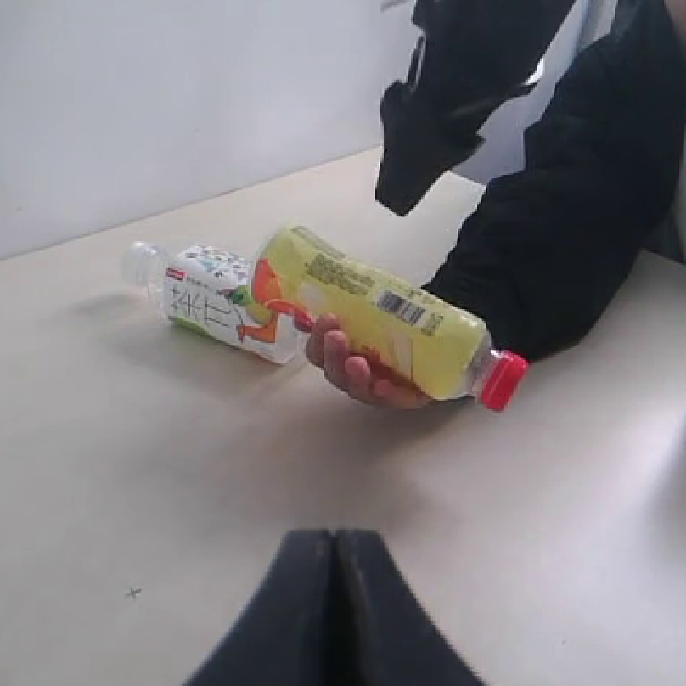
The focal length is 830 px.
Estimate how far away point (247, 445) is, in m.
0.586
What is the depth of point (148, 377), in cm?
63.9
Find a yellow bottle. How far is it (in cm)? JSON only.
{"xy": [438, 347], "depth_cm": 46.8}
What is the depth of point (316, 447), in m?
0.592
